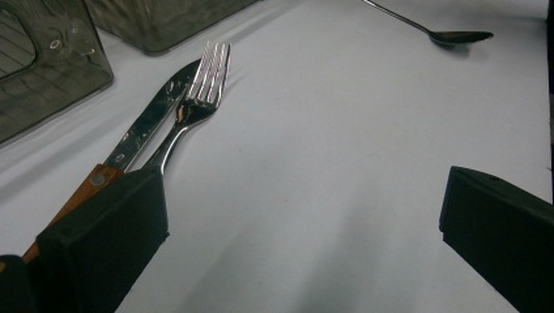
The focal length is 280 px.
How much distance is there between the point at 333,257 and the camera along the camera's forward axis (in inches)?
5.15

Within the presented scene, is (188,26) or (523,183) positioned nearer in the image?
(523,183)

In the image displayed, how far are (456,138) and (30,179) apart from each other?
24.8cm

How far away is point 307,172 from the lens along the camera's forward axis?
6.26 inches

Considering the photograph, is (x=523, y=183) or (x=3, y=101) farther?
(x=523, y=183)

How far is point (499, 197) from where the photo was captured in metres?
0.066

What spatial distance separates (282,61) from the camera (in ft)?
0.727

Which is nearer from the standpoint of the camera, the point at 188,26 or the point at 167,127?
the point at 167,127

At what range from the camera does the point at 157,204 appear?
0.262 ft

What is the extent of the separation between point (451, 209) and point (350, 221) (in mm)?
67

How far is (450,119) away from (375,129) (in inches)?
2.42

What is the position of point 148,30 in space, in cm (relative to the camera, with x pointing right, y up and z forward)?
(-8.8, 8.6, 19.2)

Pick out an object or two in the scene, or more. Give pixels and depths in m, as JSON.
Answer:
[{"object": "fork", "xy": [201, 78], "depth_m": 0.196}, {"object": "knife", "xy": [143, 128], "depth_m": 0.160}]

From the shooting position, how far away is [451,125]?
19.8cm

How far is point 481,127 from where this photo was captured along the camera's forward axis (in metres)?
0.200

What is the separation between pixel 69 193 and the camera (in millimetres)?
136

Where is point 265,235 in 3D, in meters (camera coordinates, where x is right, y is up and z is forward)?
(-0.005, -0.037, 0.134)

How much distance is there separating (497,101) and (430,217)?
0.456ft
